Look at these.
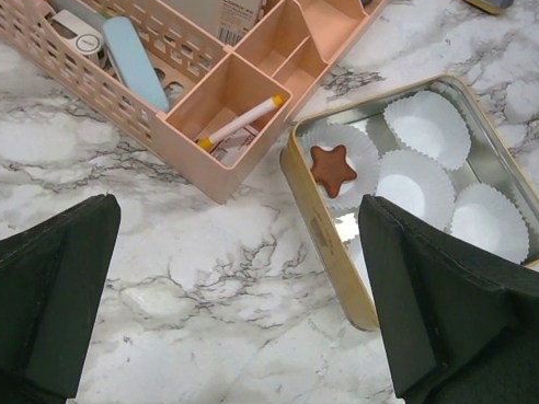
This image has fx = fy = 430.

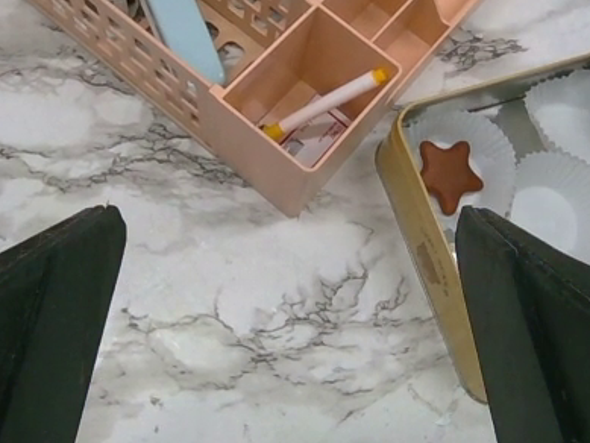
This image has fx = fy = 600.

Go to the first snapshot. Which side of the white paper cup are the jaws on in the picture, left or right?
Left.
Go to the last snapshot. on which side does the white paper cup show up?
Right.
